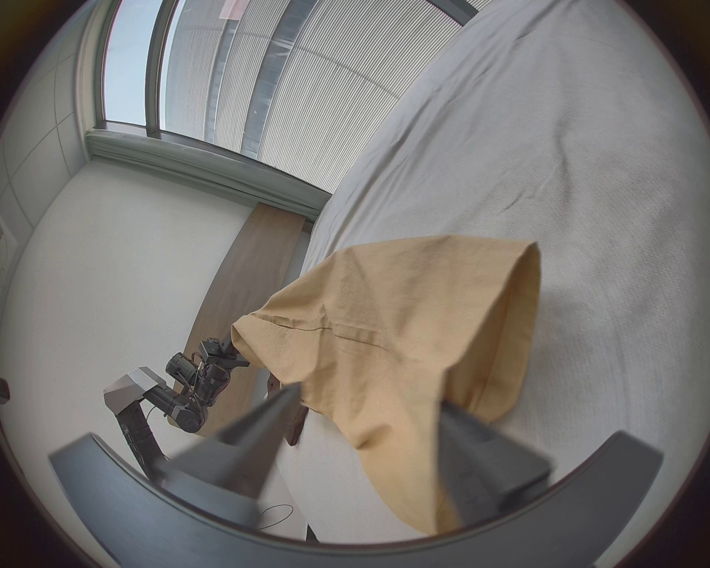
**Give me the depth of pixel x=305, y=416. Measure in centimeters.**
It's about 39.3 centimeters away.

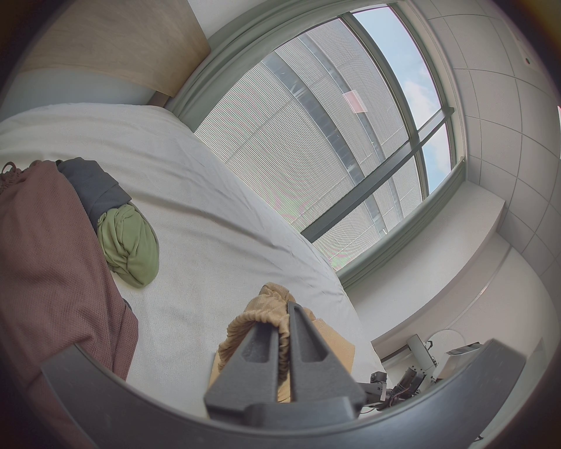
**Give me the depth of pixel x=268, y=98. Measure in centimeters.**
It's about 88.4 centimeters away.

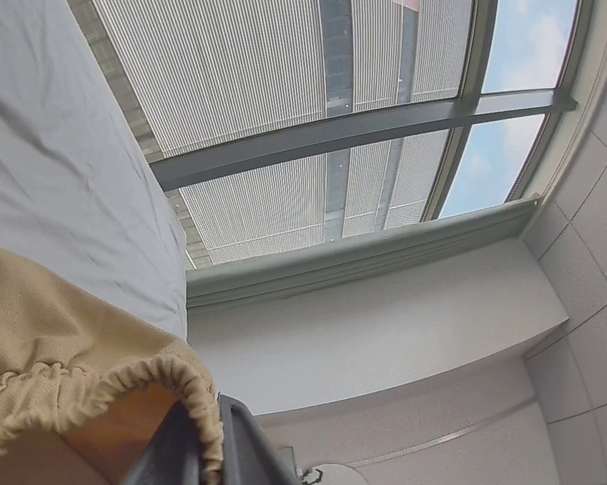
**Give me the depth of pixel x=254, y=256. Measure in centimeters.**
It's about 195.7 centimeters away.

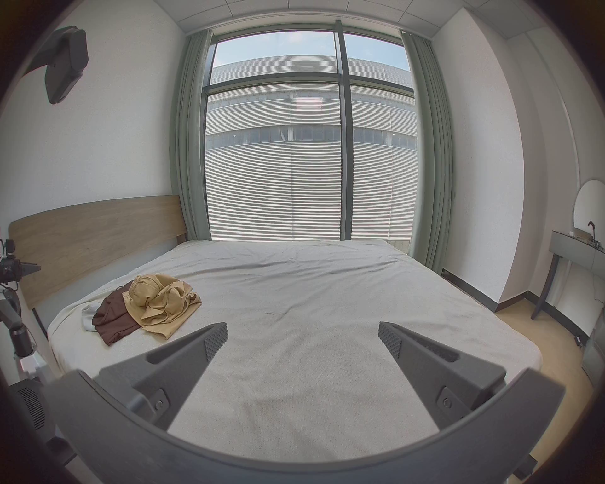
**Give me the depth of pixel x=325, y=256. Measure in centimeters.**
It's about 108.4 centimeters away.

